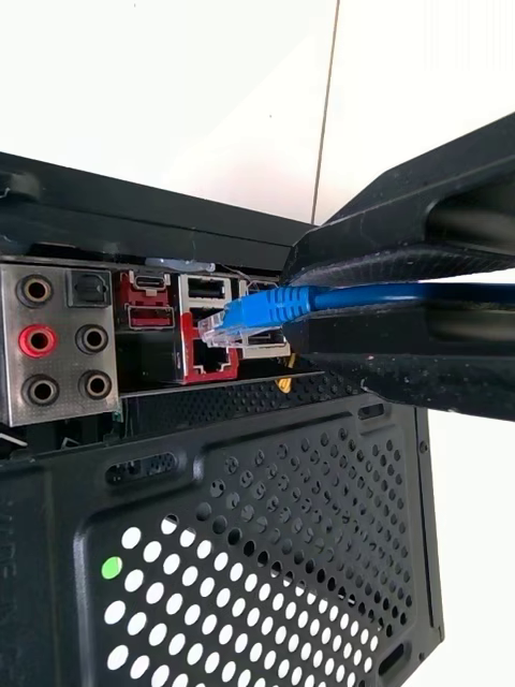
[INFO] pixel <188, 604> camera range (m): 0.111
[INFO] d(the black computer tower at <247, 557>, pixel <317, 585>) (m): 0.035
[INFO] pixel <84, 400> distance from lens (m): 0.106
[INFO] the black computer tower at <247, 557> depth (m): 0.124
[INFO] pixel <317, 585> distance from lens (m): 0.142
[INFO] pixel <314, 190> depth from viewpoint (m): 0.244
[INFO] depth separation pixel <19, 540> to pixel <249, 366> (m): 0.061
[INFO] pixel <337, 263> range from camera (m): 0.070
